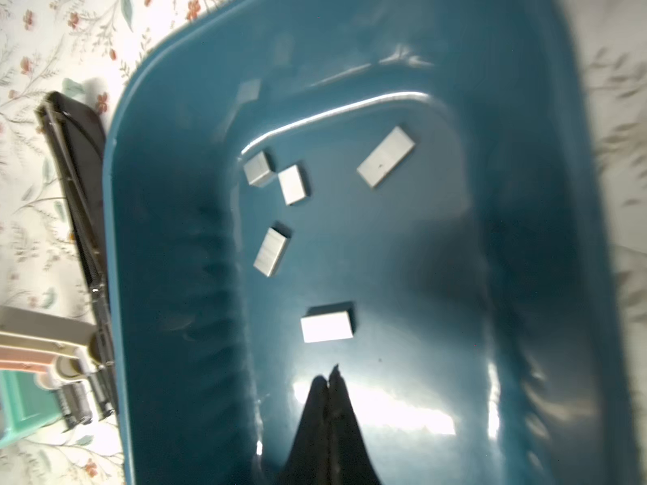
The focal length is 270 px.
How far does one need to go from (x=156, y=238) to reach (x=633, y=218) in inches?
7.97

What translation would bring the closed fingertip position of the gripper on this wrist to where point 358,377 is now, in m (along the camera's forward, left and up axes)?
(0.047, -0.017, -0.017)

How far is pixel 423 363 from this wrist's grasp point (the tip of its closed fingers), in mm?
59

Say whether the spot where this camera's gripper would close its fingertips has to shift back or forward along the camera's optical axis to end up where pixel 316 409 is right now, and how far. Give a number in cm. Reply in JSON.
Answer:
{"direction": "back", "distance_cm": 2.0}

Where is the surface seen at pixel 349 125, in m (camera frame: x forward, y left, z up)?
(0.138, -0.013, 0.056)

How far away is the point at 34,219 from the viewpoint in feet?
0.875

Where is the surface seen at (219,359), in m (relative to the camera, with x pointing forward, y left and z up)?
(0.159, 0.059, -0.062)

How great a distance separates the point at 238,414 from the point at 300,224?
112mm

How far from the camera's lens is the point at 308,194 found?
148 millimetres

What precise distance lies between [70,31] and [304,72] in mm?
259

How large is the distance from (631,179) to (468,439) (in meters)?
0.120

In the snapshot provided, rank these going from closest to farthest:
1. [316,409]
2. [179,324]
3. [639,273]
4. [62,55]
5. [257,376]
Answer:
[316,409]
[639,273]
[179,324]
[257,376]
[62,55]

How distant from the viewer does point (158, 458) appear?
0.431 feet

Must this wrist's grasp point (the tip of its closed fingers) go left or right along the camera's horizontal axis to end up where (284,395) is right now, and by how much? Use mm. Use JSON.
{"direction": "left", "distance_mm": 23}

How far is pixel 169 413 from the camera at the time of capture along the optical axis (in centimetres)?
13.8

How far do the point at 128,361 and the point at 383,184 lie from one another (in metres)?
0.138

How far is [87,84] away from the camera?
229 millimetres

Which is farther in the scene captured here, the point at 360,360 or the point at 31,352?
the point at 31,352

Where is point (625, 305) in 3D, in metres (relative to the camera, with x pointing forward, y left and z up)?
(0.102, -0.115, -0.022)

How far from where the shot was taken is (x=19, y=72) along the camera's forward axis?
270 mm

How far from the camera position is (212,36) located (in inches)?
3.94

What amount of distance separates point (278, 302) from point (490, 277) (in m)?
0.108

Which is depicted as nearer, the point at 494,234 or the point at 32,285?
the point at 494,234

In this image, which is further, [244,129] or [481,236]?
[244,129]

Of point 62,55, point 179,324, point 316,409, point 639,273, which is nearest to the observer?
point 316,409

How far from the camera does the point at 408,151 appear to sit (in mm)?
126

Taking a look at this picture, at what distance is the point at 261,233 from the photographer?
15.9cm
